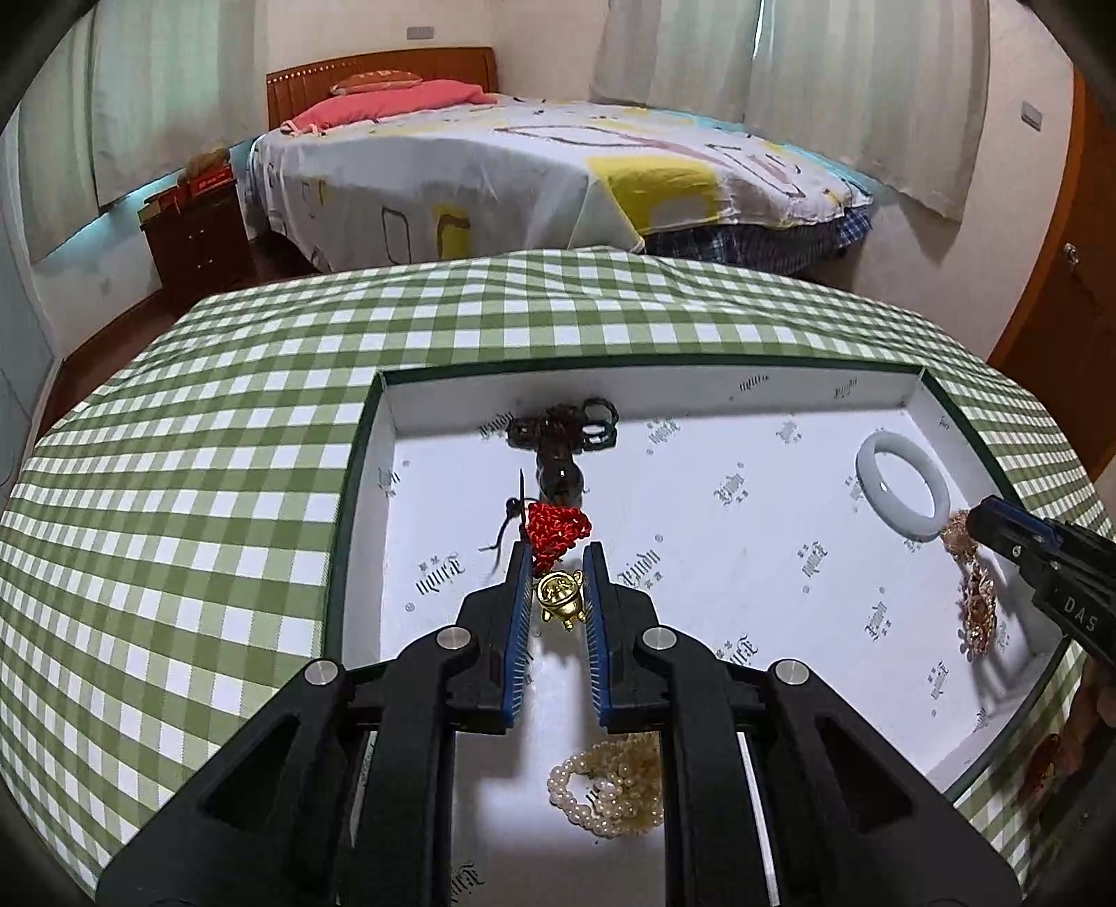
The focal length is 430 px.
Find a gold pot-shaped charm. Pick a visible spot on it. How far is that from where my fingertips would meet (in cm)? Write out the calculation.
Where the fingertips would meet: pixel (558, 562), depth ≈ 13.1 cm
Gold pot-shaped charm: pixel (559, 590), depth ≈ 11.9 cm
Forward = object depth - fingertip depth = 11.9 - 13.1 = -1.2 cm
Right of the fingertips ≈ 0.0 cm
Down from the fingertips ≈ 0.6 cm
Straight-line distance = √(forward² + right² + down²) = √((-1.2)² + 0.0² + 0.6²) = 1.3 cm
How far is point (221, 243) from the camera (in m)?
1.235
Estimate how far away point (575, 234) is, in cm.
38.0
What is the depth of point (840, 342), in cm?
25.9
